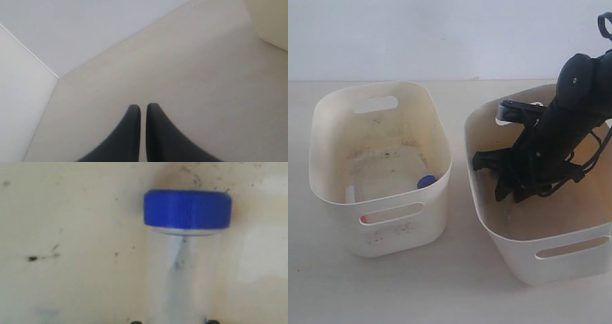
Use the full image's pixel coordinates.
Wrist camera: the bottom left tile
**Question:** How long do you think the blue cap seen at column 187, row 209 is? Reply in plain English.
**Answer:** I'd put the blue cap seen at column 187, row 209 at 0.032m.

**Question:** What does the blue cap seen at column 187, row 209 measure across? Reply in plain English.
**Answer:** I'd put it at 0.013m.

